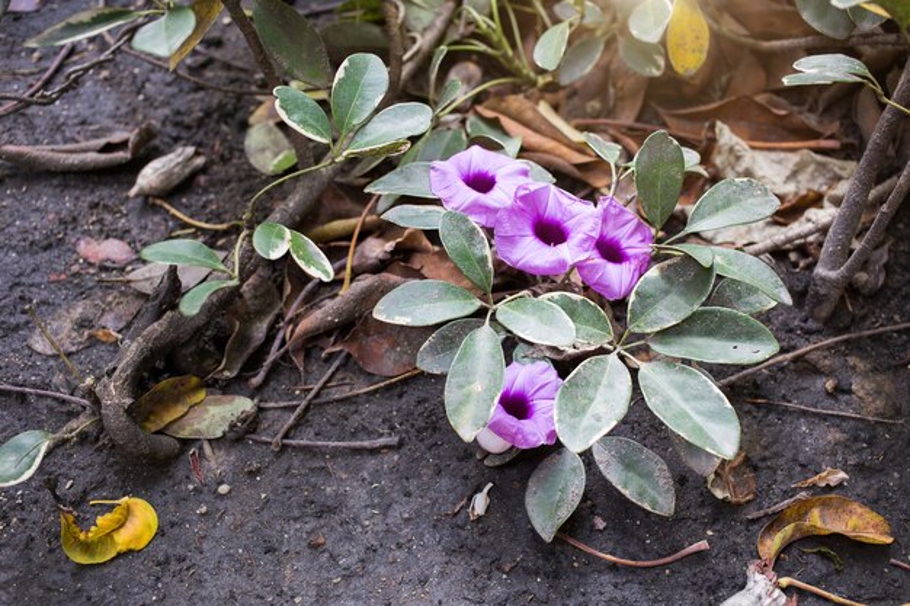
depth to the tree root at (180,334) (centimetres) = 88
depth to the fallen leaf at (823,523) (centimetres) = 82
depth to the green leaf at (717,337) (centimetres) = 80
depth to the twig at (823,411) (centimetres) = 87
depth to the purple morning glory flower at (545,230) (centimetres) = 84
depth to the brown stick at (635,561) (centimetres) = 82
